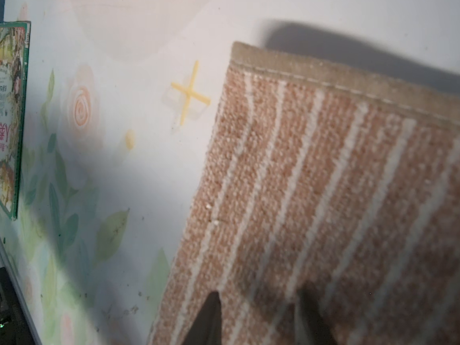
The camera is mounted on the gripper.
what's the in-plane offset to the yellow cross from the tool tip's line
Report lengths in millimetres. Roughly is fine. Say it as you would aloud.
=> left by thirty-seven millimetres and up by forty-nine millimetres
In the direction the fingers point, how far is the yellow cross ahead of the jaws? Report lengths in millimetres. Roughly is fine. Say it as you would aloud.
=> eighty millimetres
